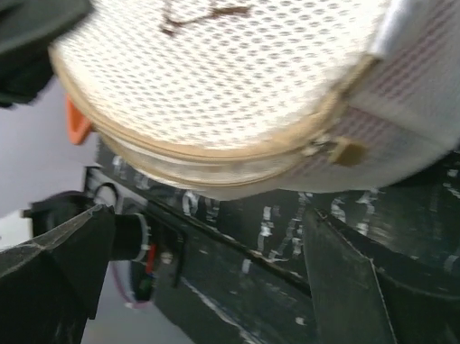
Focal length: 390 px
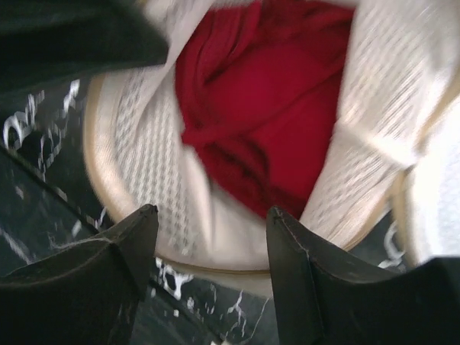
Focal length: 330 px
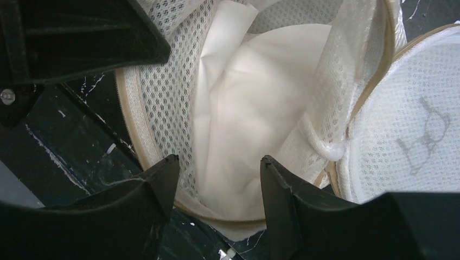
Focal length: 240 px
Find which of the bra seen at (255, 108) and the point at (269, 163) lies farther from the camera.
bra seen at (255, 108)
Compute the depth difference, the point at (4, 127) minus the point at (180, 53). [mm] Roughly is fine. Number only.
138
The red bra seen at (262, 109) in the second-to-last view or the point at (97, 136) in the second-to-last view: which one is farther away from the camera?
red bra seen at (262, 109) in the second-to-last view
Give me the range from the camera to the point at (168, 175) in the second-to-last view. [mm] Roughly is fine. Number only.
168
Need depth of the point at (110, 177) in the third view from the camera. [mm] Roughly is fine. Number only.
262
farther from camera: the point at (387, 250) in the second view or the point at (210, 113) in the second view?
point at (387, 250) in the second view
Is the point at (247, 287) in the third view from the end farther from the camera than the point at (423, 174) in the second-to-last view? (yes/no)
Yes
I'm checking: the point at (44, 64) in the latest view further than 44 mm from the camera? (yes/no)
Yes
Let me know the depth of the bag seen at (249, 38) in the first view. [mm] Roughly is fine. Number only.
139
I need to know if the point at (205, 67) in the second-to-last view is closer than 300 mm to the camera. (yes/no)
Yes
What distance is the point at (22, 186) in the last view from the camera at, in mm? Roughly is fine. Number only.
282
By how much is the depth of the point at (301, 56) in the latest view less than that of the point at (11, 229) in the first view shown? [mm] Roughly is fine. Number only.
259
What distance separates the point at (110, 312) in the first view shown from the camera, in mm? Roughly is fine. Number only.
640
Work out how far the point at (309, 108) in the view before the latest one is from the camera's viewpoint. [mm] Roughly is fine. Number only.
181
